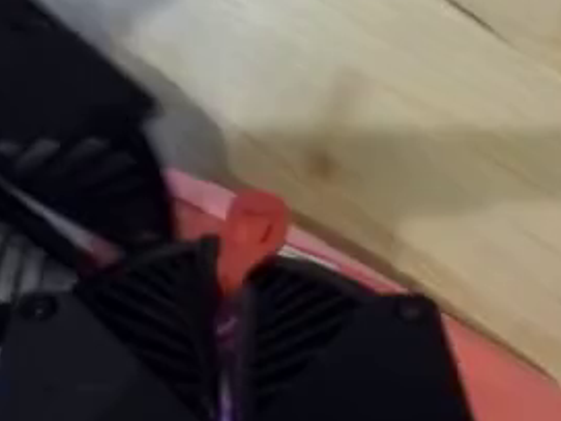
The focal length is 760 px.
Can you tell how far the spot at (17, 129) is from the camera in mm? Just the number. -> 169
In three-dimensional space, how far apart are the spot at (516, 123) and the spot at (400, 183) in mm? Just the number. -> 53
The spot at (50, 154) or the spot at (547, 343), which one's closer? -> spot at (50, 154)
